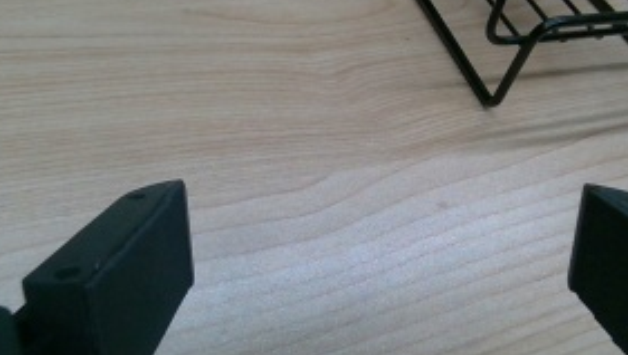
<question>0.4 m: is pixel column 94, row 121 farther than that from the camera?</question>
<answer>No.</answer>
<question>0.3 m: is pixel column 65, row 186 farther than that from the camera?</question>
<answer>No.</answer>
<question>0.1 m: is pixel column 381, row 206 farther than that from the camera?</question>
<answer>Yes.</answer>
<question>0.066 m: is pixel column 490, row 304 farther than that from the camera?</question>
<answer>Yes.</answer>
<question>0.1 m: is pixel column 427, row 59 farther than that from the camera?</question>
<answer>Yes.</answer>
